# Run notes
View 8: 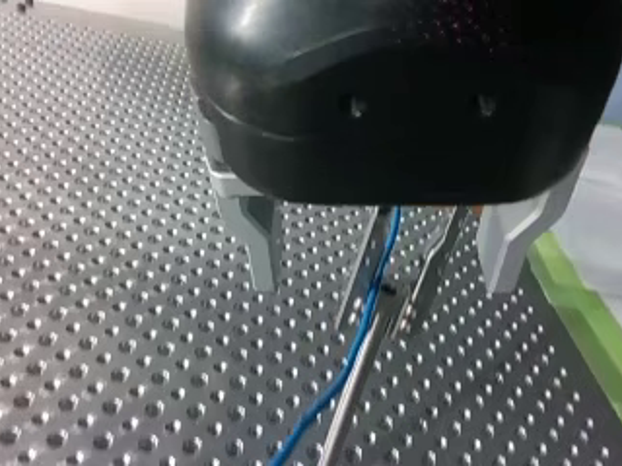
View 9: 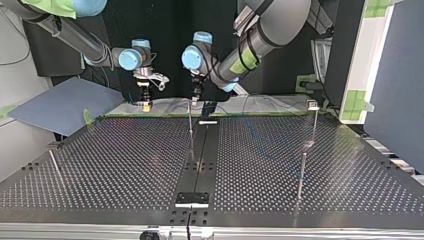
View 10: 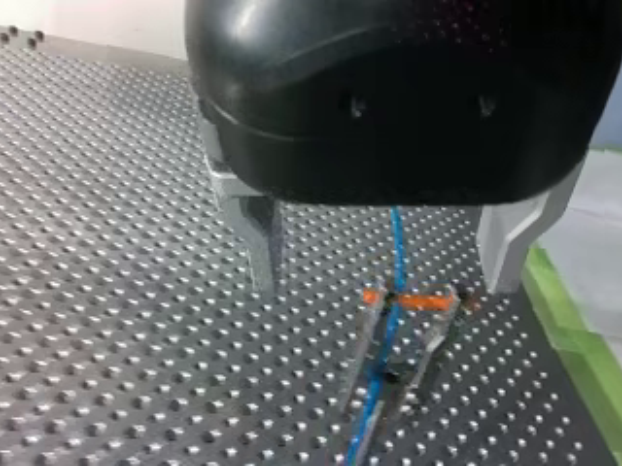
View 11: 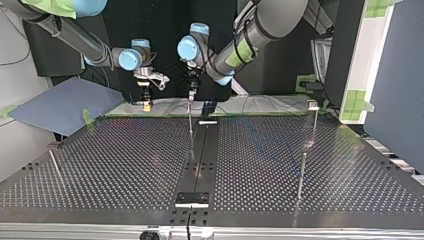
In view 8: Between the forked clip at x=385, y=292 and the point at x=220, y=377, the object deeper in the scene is the point at x=220, y=377.
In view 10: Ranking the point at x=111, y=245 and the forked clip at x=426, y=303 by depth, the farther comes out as the point at x=111, y=245.
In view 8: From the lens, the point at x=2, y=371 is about 11.7 in away.
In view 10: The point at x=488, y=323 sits 17.9 in from the camera.
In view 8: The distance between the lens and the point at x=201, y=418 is 11.7 in.
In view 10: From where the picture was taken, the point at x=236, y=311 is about 16.2 in away.
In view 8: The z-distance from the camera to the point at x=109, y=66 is 24.8 in.
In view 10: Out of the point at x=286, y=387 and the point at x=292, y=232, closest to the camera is the point at x=286, y=387.
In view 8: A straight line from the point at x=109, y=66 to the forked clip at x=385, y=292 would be 20.6 in long.
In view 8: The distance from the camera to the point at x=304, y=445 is 11.6 in.
